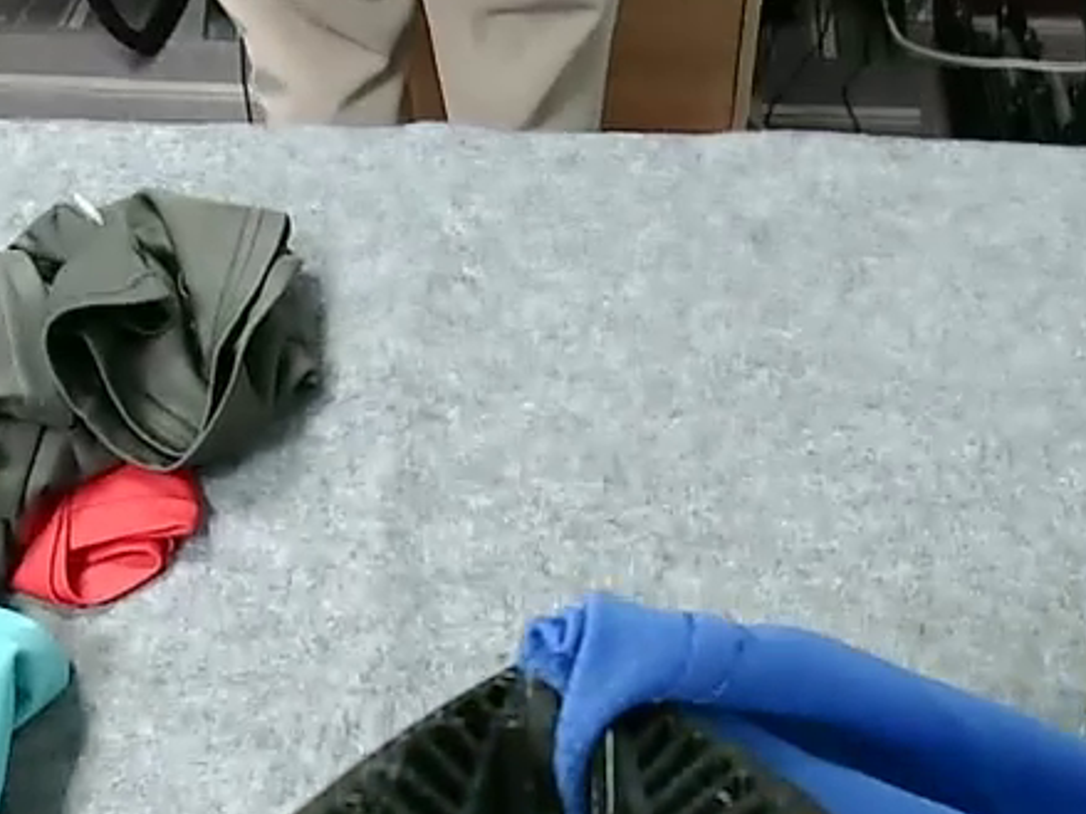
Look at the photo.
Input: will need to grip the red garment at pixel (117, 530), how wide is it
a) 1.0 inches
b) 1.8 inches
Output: b) 1.8 inches
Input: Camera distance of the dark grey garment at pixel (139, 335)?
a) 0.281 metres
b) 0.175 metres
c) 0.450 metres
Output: c) 0.450 metres
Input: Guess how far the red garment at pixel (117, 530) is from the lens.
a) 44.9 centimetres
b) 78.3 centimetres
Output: a) 44.9 centimetres
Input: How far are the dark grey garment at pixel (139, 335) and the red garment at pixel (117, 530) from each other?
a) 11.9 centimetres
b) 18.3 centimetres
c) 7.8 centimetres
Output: c) 7.8 centimetres
